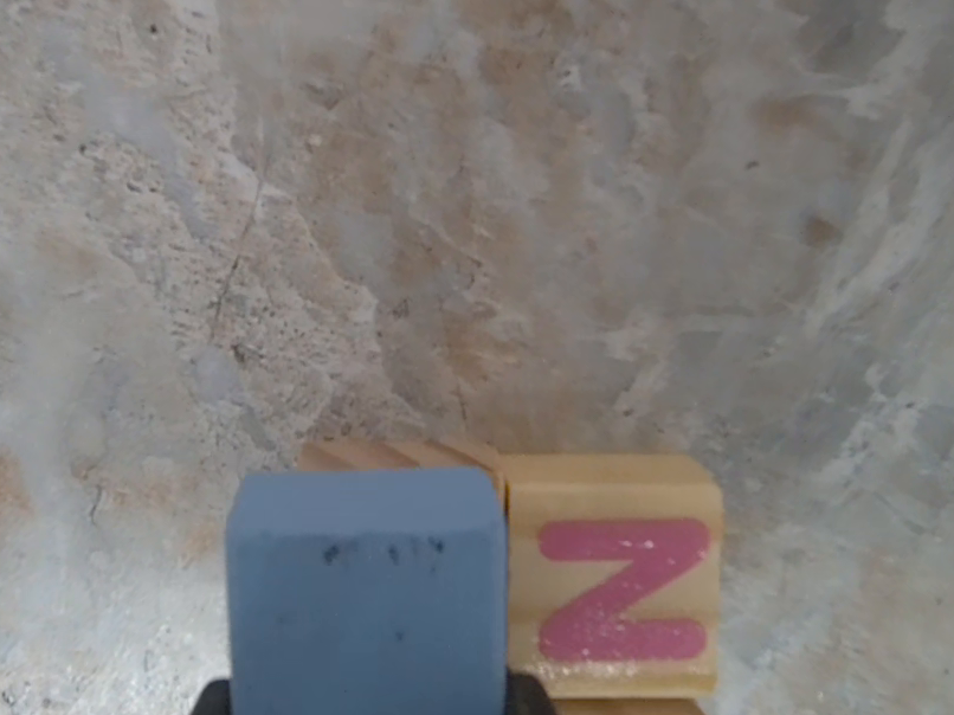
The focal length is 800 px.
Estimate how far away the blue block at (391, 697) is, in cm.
8.5
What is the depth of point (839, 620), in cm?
12.7
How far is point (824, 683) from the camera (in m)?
0.128
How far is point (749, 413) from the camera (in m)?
0.124
